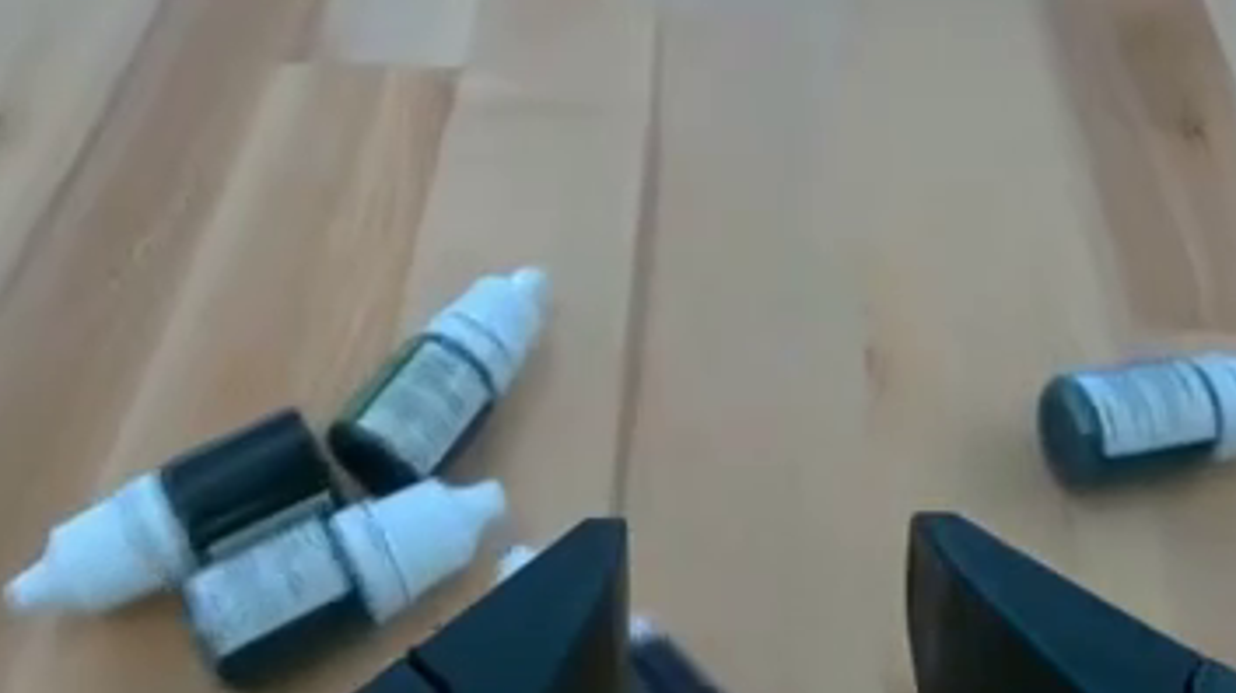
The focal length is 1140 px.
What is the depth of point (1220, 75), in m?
0.262
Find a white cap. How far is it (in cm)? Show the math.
Position in the image: (411, 533)
Edges: (353, 569), (504, 503)
Size in the image = sqrt((504 - 353)^2 + (569 - 503)^2) = 165 px
Actual size ≈ 2.5 cm
Depth = focal length * actual size / size in the image = 1140 * 2.5 / 165 = 17.3 cm
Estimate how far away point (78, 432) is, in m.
0.198
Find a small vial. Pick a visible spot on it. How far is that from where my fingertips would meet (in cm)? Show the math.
Where the fingertips would meet: at (777, 575), depth ≈ 11.0 cm
Small vial: at (1143, 418), depth ≈ 17.9 cm
Ahead = object depth - fingertip depth = 17.9 - 11.0 = 6.9 cm
Right of the fingertips ≈ 6.4 cm
Down from the fingertips ≈ -1.2 cm
Total distance = sqrt(ahead^2 + right^2 + down^2) = sqrt(6.9^2 + 6.4^2 + (-1.2)^2) = 9.5 cm
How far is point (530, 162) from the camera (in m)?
0.242
